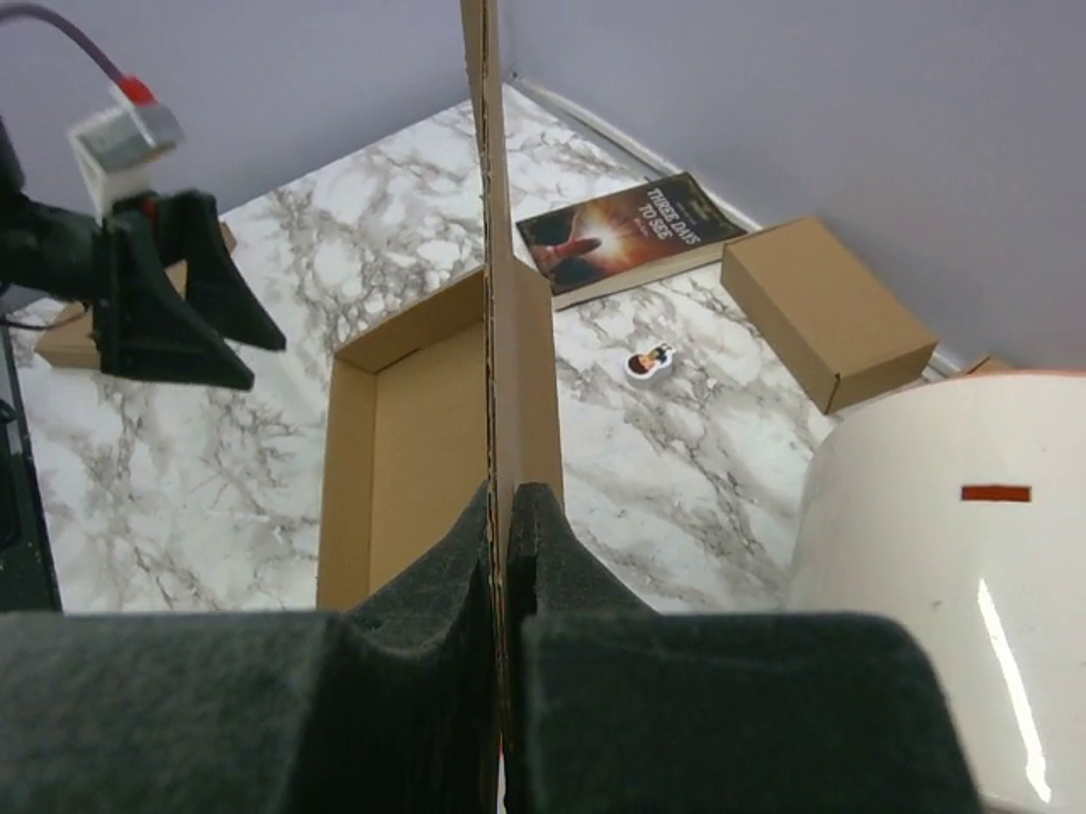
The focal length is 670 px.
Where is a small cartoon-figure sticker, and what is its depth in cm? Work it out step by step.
Position in the image: (650, 365)
Edge pixels: (626, 374), (672, 357)
Size in the image = sqrt((672 - 626)^2 + (374 - 357)^2) = 49 px
True size: about 4.4 cm
Distance from the camera = focal length * true size / size in the image = 670 * 4.4 / 49 = 60.2 cm
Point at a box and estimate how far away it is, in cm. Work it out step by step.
Position in the image: (850, 343)
Edge pixels: (777, 354), (866, 268)
Size in the image = sqrt((866 - 777)^2 + (354 - 268)^2) = 124 px
True size: about 10.7 cm
Distance from the camera = focal length * true size / size in the image = 670 * 10.7 / 124 = 57.8 cm
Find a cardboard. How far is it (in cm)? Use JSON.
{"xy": [65, 346], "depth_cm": 69.1}
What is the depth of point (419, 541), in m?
0.308
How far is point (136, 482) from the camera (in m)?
0.610
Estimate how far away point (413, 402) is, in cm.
34.7
